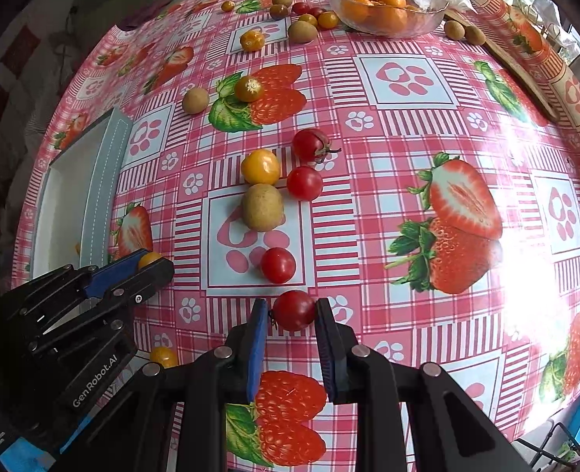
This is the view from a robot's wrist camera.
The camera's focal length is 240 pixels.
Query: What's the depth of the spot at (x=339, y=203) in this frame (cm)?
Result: Depth: 13.9 cm.
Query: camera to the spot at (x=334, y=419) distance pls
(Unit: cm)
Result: Roughly 11.2 cm.
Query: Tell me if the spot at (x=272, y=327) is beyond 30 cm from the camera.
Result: no
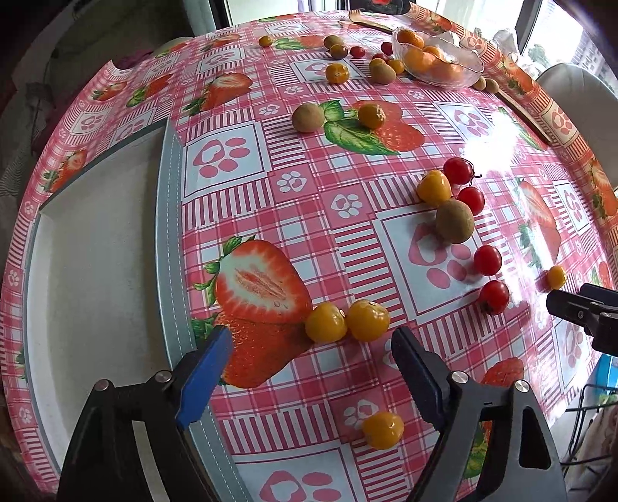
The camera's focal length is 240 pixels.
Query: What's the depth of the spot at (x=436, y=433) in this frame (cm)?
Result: Depth: 9.9 cm.
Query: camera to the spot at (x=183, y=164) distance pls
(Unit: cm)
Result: Roughly 16.6 cm.
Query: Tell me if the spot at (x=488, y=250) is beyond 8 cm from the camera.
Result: yes
